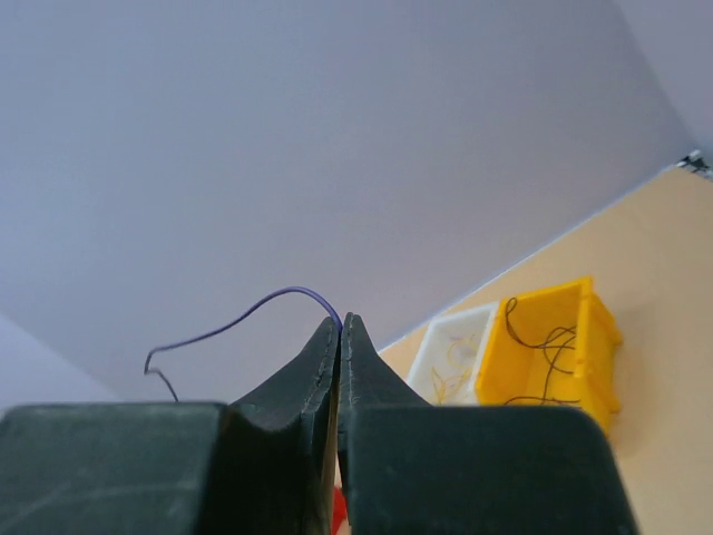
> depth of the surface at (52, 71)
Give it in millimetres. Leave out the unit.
673
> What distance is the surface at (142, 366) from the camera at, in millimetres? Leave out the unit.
963
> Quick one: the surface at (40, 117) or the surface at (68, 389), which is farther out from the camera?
surface at (68, 389)
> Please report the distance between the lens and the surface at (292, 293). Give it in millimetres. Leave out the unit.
837
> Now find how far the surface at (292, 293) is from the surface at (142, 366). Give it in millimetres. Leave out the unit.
409
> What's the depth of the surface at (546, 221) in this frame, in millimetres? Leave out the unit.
726
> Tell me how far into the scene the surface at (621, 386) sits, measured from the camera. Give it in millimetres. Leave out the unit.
450
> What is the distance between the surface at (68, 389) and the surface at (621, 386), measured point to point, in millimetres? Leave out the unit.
1034
